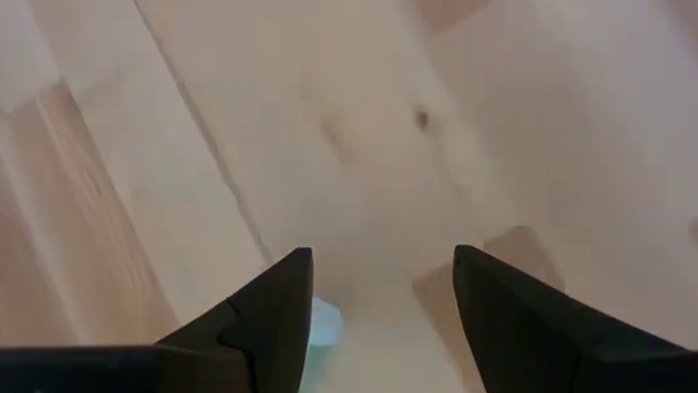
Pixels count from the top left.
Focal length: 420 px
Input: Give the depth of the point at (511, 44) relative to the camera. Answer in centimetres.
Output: Approximately 14.9 centimetres
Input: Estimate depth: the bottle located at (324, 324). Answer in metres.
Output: Approximately 0.154 metres
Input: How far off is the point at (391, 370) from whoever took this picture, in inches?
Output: Approximately 5.9 inches
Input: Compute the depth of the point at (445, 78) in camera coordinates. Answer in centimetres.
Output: Approximately 15.2 centimetres
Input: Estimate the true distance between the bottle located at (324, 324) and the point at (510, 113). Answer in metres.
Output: Approximately 0.102 metres
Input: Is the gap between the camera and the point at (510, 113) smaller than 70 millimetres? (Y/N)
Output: N
